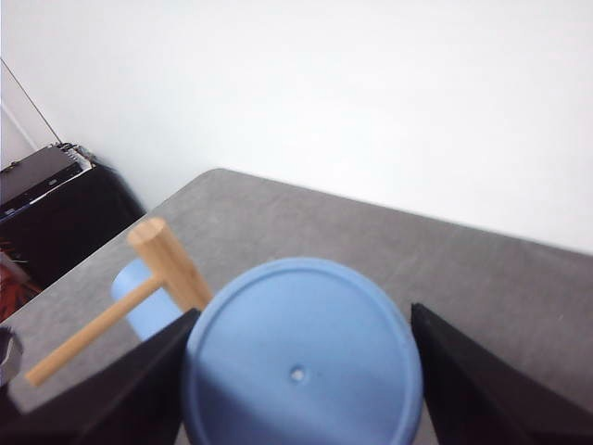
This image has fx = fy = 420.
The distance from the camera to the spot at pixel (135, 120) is 127.7 cm.
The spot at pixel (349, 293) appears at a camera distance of 11.1 cm.
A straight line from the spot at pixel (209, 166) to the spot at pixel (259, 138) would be 28.5 cm long.
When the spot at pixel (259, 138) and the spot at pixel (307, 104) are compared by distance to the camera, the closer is the spot at pixel (307, 104).
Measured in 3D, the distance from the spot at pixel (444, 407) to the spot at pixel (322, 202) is 73.4 cm.
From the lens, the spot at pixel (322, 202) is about 82.9 cm away.
